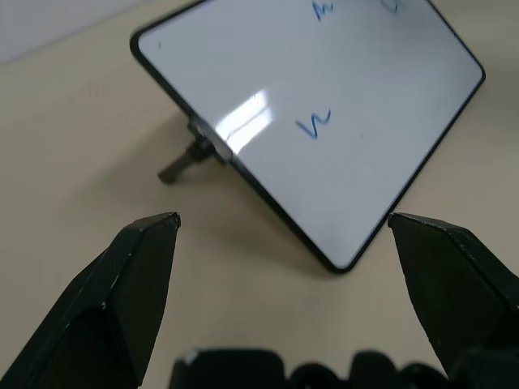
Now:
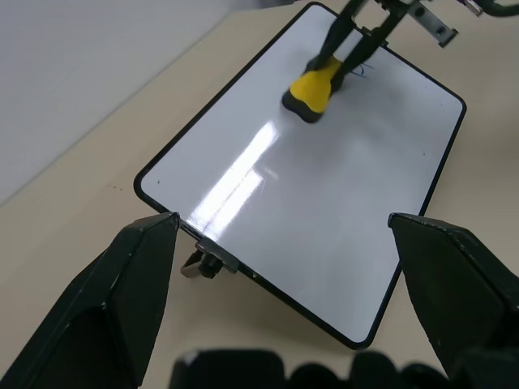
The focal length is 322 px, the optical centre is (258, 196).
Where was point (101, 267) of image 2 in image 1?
on the gripper
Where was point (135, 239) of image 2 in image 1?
on the gripper
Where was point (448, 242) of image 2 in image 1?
on the gripper
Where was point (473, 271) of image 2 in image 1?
on the gripper
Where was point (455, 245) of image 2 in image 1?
on the gripper
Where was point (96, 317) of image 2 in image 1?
on the gripper
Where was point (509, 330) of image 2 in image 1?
on the gripper
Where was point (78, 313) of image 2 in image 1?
on the gripper
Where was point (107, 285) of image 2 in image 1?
on the gripper
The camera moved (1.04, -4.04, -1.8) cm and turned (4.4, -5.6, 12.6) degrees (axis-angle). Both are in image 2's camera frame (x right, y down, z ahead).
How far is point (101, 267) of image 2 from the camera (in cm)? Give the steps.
In image 1: it moves with the camera, so can't triangulate
Depth ≈ 6.6 cm
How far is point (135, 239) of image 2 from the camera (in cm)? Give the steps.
In image 1: it moves with the camera, so can't triangulate
Depth ≈ 7.3 cm
